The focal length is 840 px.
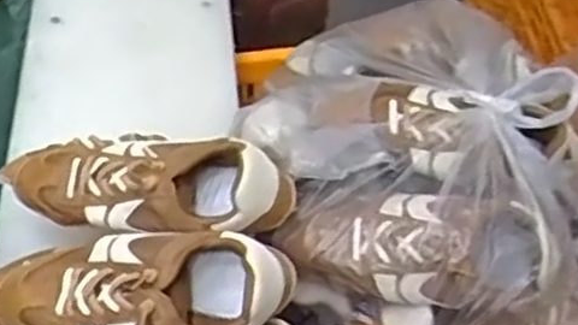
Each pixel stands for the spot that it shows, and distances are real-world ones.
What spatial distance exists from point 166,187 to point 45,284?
0.398ft

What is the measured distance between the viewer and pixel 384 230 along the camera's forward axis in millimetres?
713

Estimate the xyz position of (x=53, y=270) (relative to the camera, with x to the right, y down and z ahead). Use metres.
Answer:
(-0.186, 0.085, 0.647)

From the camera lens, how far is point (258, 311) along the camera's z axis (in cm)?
59.8

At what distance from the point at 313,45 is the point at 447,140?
269 mm

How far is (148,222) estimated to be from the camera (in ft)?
2.14

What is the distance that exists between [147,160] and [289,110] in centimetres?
14.7

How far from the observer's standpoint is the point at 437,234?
2.291 ft

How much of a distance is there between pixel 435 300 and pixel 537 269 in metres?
0.08

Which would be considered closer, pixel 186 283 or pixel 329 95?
pixel 186 283

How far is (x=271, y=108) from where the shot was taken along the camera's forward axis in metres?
0.74

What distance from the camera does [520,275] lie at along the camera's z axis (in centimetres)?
69.3

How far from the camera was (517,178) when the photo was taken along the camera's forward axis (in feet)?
2.44

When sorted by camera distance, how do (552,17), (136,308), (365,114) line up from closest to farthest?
1. (136,308)
2. (365,114)
3. (552,17)

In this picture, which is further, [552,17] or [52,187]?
[552,17]

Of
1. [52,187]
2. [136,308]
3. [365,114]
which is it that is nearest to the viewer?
[136,308]

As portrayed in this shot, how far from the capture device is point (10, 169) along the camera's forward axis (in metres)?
0.74

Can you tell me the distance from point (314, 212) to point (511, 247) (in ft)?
0.54

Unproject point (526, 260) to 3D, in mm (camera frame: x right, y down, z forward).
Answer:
(190, 79, 689)

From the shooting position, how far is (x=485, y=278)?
696 millimetres

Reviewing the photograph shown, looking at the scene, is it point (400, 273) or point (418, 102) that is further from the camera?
point (418, 102)

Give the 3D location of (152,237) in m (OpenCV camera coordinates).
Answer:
(-0.105, 0.058, 0.637)

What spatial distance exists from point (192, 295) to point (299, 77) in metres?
0.37
